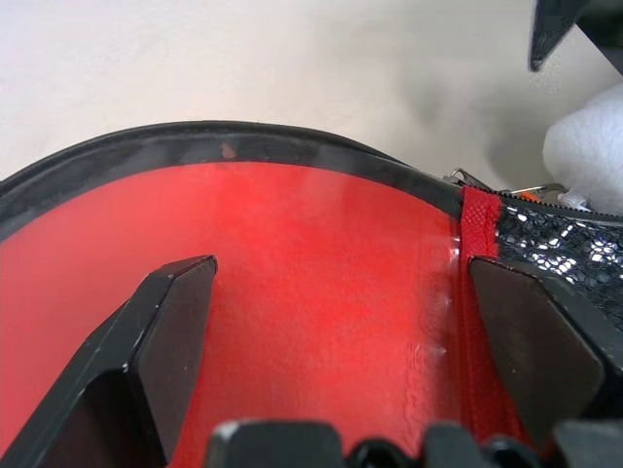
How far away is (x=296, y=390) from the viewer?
0.094 meters

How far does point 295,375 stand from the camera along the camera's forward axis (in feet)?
0.314

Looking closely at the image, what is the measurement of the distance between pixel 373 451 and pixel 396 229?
6.8cm

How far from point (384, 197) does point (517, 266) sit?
0.045 metres

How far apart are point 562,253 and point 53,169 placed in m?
0.154

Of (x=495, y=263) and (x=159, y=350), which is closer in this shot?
(x=159, y=350)

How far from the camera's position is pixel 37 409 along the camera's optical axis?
0.055 m

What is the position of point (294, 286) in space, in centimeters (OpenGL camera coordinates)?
(-0.5, -1.3, -10.7)

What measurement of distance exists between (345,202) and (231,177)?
0.038 meters

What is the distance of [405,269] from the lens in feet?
0.356

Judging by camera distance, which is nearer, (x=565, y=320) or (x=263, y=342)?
(x=565, y=320)

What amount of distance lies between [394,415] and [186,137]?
106 mm

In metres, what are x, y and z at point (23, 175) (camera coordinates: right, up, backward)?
(-0.089, 0.020, -0.117)

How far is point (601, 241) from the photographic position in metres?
0.106

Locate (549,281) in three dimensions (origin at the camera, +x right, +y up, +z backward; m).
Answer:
(0.046, -0.008, -0.074)

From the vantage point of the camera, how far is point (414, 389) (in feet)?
0.308

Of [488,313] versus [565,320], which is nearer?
[565,320]

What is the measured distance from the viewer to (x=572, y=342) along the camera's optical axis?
0.211ft

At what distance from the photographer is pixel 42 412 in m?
0.054

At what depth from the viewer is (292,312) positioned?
0.103 meters

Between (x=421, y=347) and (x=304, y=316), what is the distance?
31mm
